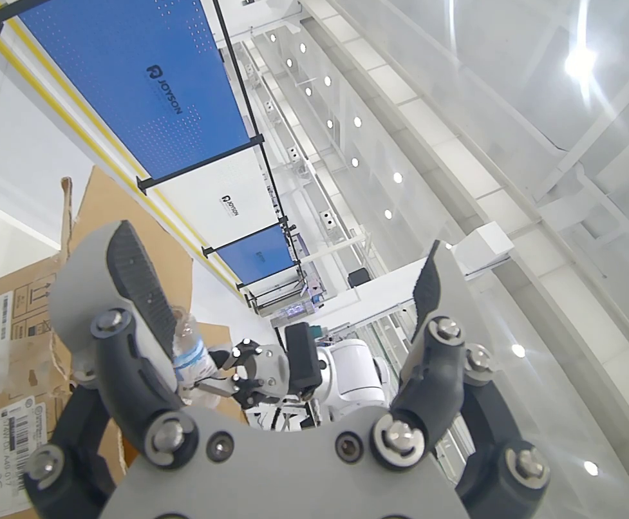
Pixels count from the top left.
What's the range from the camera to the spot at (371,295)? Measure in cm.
It's about 553.5 cm away.
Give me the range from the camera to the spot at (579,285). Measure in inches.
180.6 in, roughly.
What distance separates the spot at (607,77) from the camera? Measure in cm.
The camera is 317.5 cm from the spot at (607,77).
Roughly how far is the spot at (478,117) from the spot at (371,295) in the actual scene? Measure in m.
Estimated: 3.403 m.
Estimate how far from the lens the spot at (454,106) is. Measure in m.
The depth is 5.237 m.
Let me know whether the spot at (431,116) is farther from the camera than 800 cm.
no
